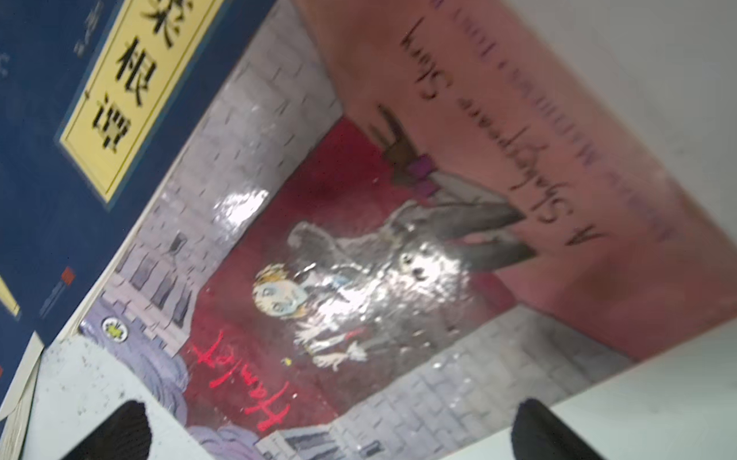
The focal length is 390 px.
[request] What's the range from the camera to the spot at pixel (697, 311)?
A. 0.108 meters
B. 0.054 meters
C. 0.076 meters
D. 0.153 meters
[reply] A. 0.108 meters
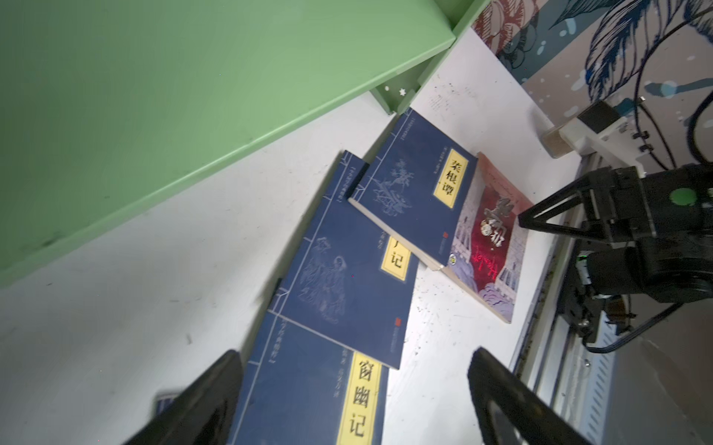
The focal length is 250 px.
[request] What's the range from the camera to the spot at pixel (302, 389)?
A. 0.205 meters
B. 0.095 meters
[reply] A. 0.205 meters
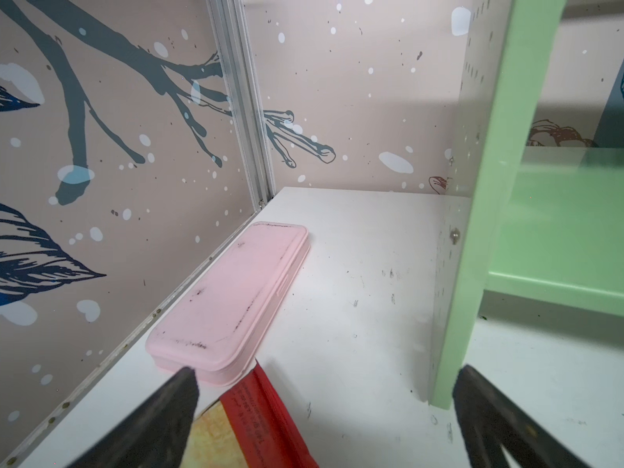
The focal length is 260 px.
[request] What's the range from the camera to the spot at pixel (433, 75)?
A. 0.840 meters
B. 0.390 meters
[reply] B. 0.390 meters
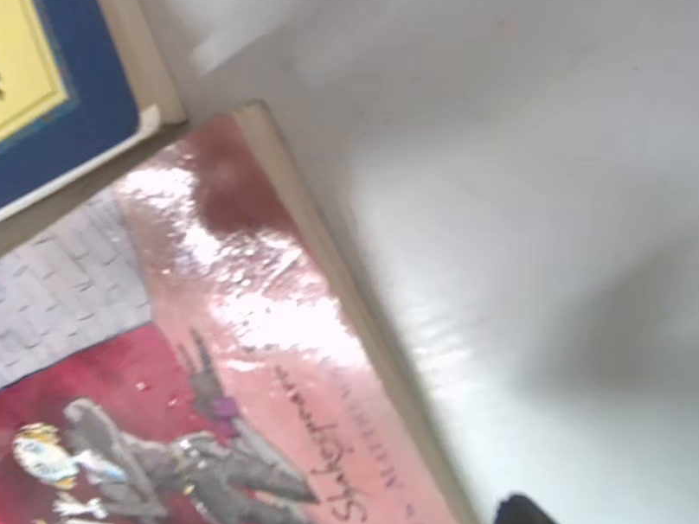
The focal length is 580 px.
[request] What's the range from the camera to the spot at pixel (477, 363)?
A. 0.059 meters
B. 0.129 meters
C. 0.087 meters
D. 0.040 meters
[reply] B. 0.129 meters
